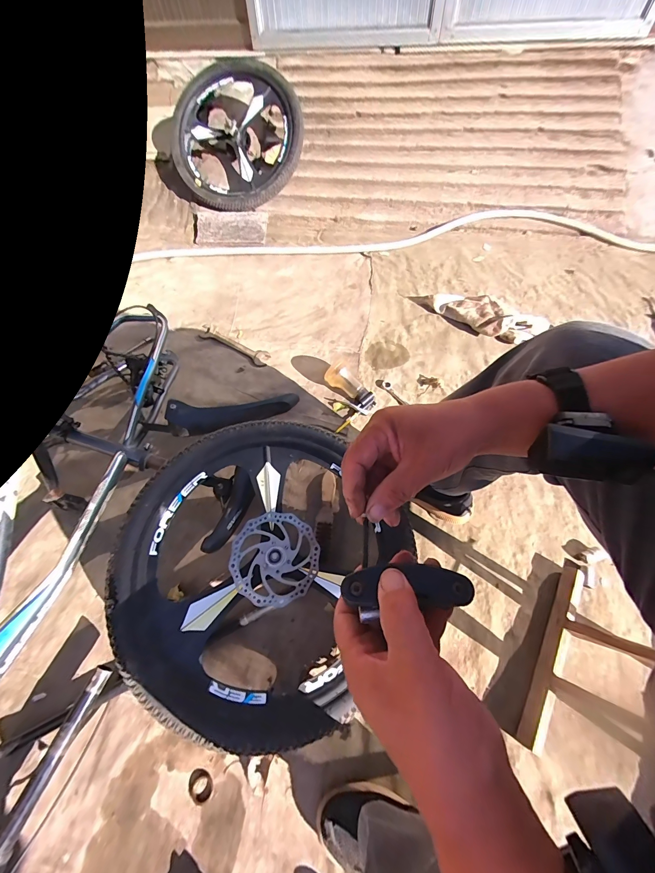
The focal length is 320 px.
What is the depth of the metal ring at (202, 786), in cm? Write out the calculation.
Edges: (200, 768), (200, 805)
Real span ≈ 6.3 cm
Apparent span = 805 - 768 = 37 px
Distance = focal length × real span / apparent span = 320 × 6.3 / 37 = 54.5 cm
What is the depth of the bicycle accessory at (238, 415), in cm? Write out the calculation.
Edges: (164, 414), (294, 407)
Real span ≈ 32.2 cm
Apparent span = √((294 - 164)² + (414 - 407)²) = 130 px
Distance = focal length × real span / apparent span = 320 × 32.2 / 130 = 79.3 cm
